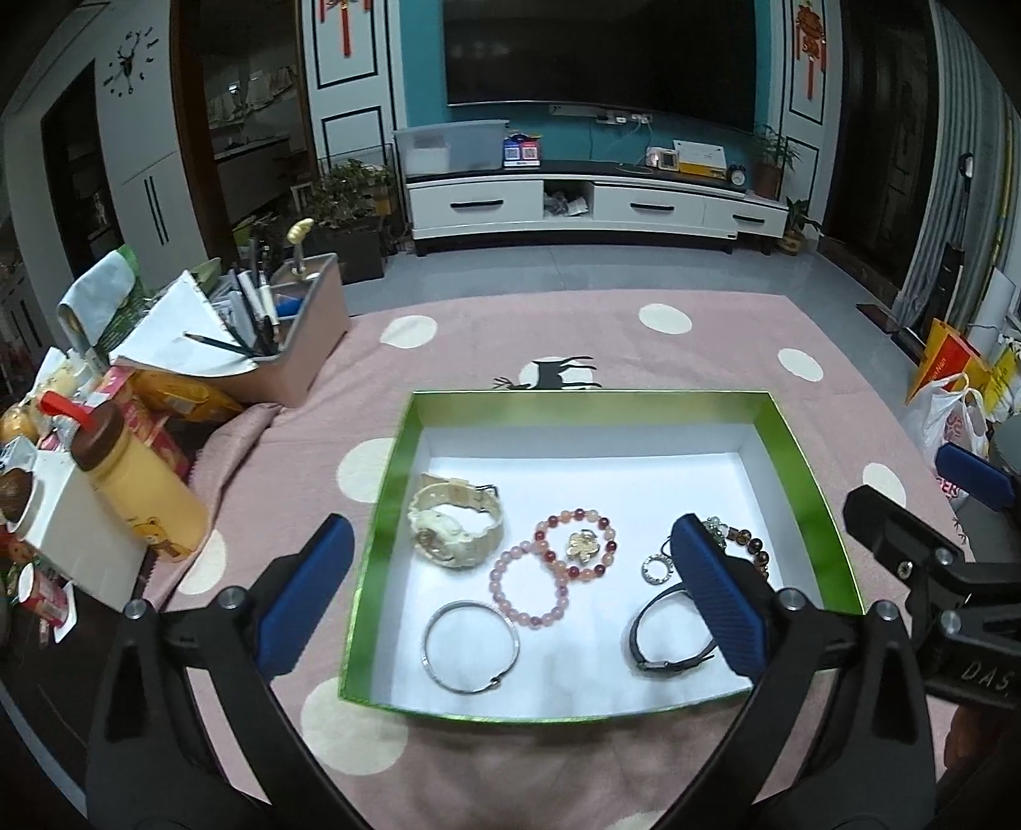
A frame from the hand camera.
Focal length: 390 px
Q: How far should the jaws open to grab the cream watch near (441, 540), in cm?
A: 6.1 cm.
